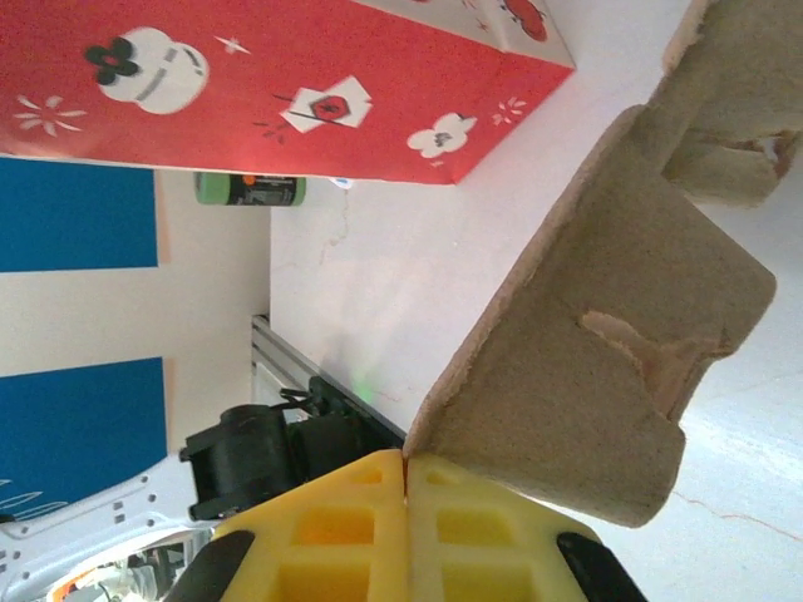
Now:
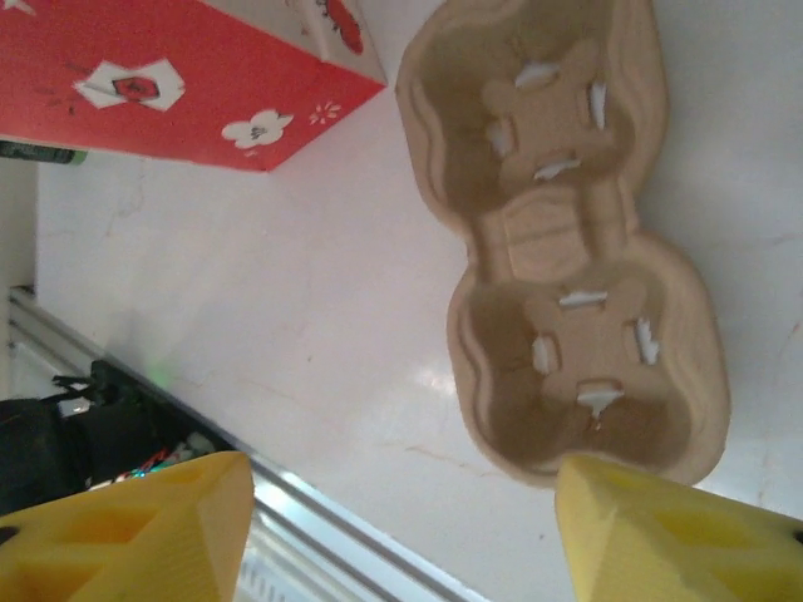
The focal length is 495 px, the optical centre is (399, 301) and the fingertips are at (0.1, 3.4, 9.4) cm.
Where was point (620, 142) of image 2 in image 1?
out of view
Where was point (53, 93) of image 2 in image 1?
[266, 124]
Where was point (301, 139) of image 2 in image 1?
[486, 144]
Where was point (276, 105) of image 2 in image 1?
[458, 108]
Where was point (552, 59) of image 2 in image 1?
out of view
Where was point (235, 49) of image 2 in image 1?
[414, 55]
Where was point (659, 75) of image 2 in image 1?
out of view
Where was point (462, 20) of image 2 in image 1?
out of view
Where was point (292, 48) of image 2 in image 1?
[470, 43]
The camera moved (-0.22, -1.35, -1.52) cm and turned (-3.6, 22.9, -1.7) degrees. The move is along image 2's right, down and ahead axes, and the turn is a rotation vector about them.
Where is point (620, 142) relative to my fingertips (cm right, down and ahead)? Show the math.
Same point in image 1: out of view, so can't triangulate
Depth by eye: about 19.7 cm
Right of the camera = (x - centre x) * depth / focal length = (620 - 399) * 19.7 / 495 = 8.8 cm
Down from the camera = (y - centre y) * depth / focal length = (142 - 301) * 19.7 / 495 = -6.3 cm
Offset = (right, down, depth) - fingertips = (8.8, -6.3, 19.7) - (0.1, 3.4, 9.4) = (8.7, -9.7, 10.3) cm
Would the fingertips close on that exact spot? no
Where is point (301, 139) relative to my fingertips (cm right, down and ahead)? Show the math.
Same point in image 1: (486, 144)
Lens distortion: small
Without the rotation = (486, 144) rotated by (3.6, -22.9, 1.7) degrees = (290, 107)
Disparity in y = 107 - 139 = -32 px
Pixels from centre = 107 - 301 = -194 px
Depth = (focal length * move down - pixels from centre * move ahead) / disparity = (495 * (-1.35) - (-194) * (-1.52)) / (-32) = (-668.25 - 294.88) / (-32) = -963.13 / (-32) = 30.1 cm
Right of the camera = (x - centre x) * depth / focal length = (301 - 399) * 30.1 / 495 = -6.0 cm
Down from the camera = (y - centre y) * depth / focal length = (139 - 301) * 30.1 / 495 = -9.9 cm
Offset = (right, down, depth) - fingertips = (-6.0, -9.9, 30.1) - (0.1, 3.4, 9.4) = (-6.1, -13.3, 20.7) cm
Would the fingertips close on that exact spot? no
